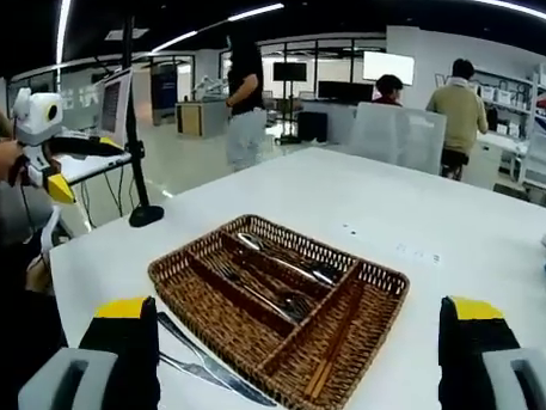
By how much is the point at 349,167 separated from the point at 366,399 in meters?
0.856

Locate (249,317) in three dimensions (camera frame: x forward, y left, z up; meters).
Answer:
(0.352, 0.038, -0.168)

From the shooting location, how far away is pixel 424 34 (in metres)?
3.744

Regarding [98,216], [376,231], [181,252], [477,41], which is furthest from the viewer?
[477,41]

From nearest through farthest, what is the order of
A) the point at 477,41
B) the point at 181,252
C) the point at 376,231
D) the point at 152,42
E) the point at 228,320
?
the point at 228,320 < the point at 181,252 < the point at 376,231 < the point at 477,41 < the point at 152,42

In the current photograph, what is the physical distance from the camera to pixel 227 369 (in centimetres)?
27.4

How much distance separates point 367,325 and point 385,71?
3144 mm

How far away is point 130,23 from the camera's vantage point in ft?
1.848

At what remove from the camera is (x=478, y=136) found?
202.5cm

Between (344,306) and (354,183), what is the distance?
535mm

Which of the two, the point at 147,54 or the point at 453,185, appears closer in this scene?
the point at 453,185

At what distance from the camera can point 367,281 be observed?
0.398 m

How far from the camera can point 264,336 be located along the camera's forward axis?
0.320m

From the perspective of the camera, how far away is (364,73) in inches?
106.74

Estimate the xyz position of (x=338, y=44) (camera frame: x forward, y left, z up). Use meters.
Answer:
(5.029, -1.506, 3.825)

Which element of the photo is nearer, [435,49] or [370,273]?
[370,273]

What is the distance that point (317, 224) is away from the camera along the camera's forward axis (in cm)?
59.3

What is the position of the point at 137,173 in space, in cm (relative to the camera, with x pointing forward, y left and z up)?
(80.4, 48.1, 10.4)

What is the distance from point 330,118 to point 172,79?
4103 mm

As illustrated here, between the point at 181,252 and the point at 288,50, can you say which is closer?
the point at 181,252

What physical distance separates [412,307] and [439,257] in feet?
0.560

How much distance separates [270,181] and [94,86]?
6.256 m

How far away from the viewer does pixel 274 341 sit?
0.311m
